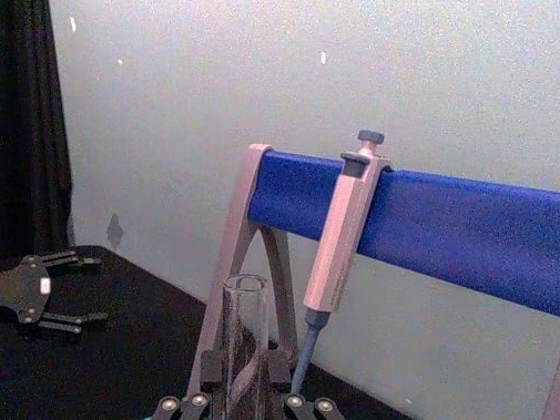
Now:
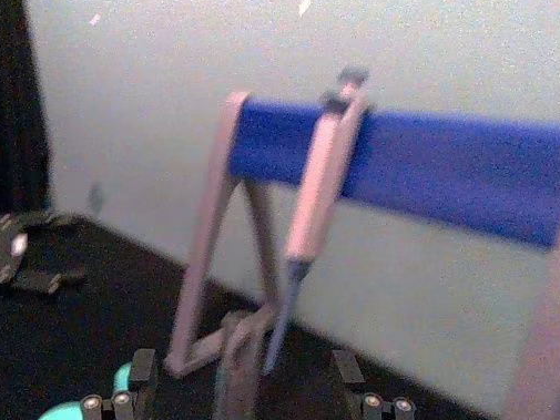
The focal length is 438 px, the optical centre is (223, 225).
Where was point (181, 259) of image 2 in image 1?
[199, 297]
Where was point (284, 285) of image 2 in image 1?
[303, 330]
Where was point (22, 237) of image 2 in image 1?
[52, 281]
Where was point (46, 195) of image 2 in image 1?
[66, 227]
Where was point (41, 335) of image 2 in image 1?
[64, 373]
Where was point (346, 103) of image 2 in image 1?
[364, 162]
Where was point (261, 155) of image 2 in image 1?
[281, 207]
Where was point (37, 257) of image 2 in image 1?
[62, 297]
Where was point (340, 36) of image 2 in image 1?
[356, 91]
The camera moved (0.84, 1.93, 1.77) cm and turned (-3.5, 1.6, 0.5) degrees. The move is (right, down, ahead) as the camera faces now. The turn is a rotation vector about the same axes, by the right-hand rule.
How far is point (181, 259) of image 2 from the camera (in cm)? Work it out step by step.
Match in image 1: (199, 297)
Lens distortion: small
With the camera's turn undone = (199, 297) rotated by (3.5, -1.6, -0.5) degrees = (187, 270)
Parallax in y = 270 − 259 = 11 px
Pixels from centre = 270 − 225 = 45 px
Depth = (focal length × move down − pixels from centre × move ahead) ÷ parallax = (438 × 1.93 − 45 × 1.77) ÷ 11 = (845.34 − 79.65) ÷ 11 = 765.69 ÷ 11 = 69.6 cm
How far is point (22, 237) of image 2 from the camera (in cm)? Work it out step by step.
Match in image 1: (52, 281)
Lens distortion: small
With the camera's turn undone = (52, 281) rotated by (3.5, -1.6, -0.5) degrees = (39, 256)
Parallax in y = 256 − 237 = 19 px
Pixels from centre = 256 − 225 = 31 px
Depth = (focal length × move down − pixels from centre × move ahead) ÷ parallax = (438 × 1.93 − 31 × 1.77) ÷ 19 = (845.34 − 54.87) ÷ 19 = 790.47 ÷ 19 = 41.6 cm
